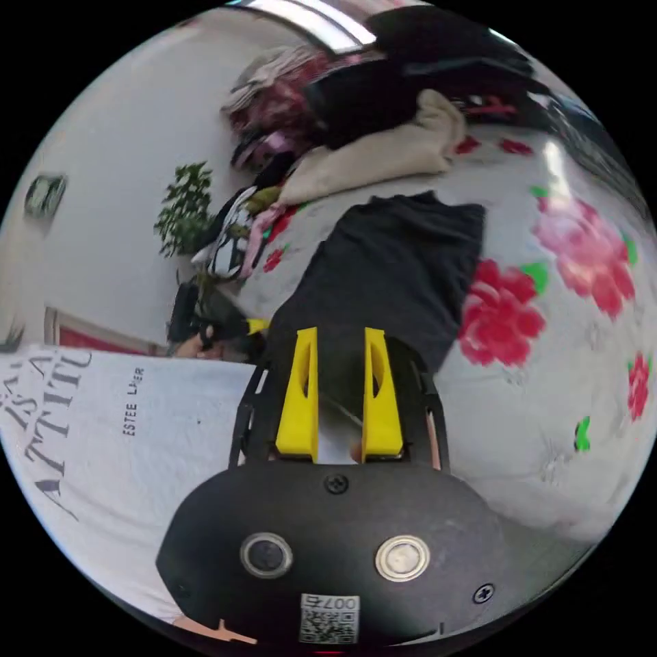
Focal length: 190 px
From where the picture was taken, the point at (324, 486) is about 0.042 meters away.
The range offset of the point at (291, 292) beyond the gray long sleeve at (397, 274) is 0.158 meters.
The direct distance between the gray long sleeve at (397, 274) and the point at (424, 253) works out to 0.048 meters.
Between the point at (454, 347) and the point at (382, 298), the one more in the foreground is the point at (454, 347).
The point at (433, 303) has a depth from the camera of 0.204 meters.
The point at (424, 253) has a depth from the camera of 0.228 meters.
In camera coordinates, the point at (170, 281) has a depth of 0.959 meters.
